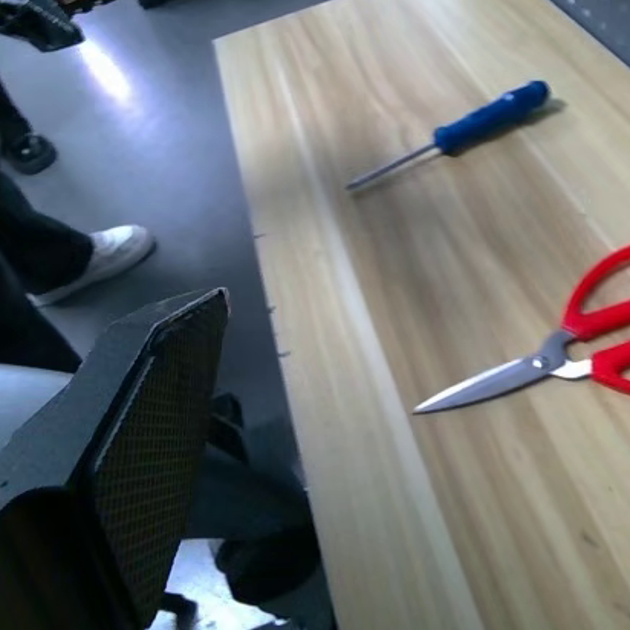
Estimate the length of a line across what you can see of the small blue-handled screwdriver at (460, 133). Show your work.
Real size ≈ 15.5 cm
Opposite edges: (348, 190), (548, 90)
Size in pixels = √((548 − 348)² + (190 − 90)²) = 224 px
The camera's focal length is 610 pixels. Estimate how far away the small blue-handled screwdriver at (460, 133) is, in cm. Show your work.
Depth = focal length × real size ÷ size in pixels = 610 × 15.5 ÷ 224 = 42.2 cm
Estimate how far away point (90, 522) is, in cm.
6.0
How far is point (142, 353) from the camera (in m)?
0.072
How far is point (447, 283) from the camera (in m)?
0.342
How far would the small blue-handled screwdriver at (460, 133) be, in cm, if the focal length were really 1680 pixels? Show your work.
Depth = focal length × real size ÷ size in pixels = 1680 × 15.5 ÷ 224 = 116.2 cm
